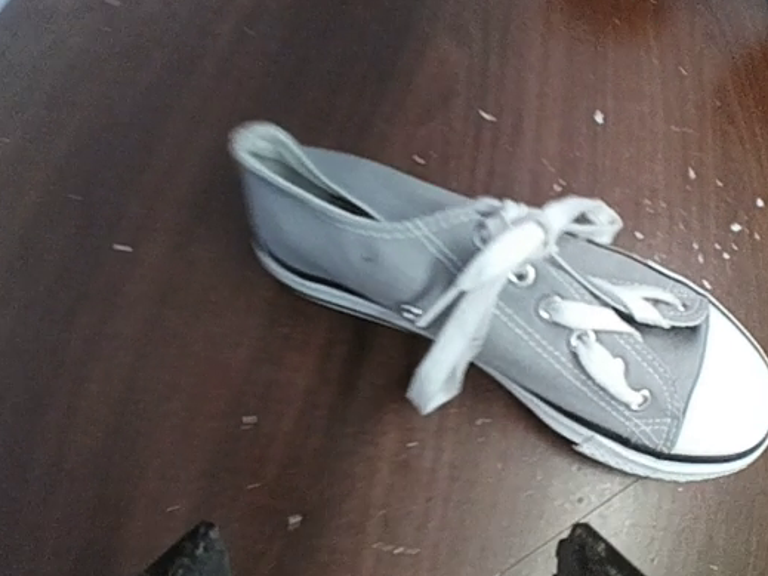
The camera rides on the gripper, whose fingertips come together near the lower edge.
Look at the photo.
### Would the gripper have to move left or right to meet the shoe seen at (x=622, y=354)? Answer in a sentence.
Relative to my fingers, the shoe seen at (x=622, y=354) is on my right.

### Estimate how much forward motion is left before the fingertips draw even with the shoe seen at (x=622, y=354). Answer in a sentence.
Along the tool axis, the shoe seen at (x=622, y=354) sits beyond the tool tip by 0.078 m.

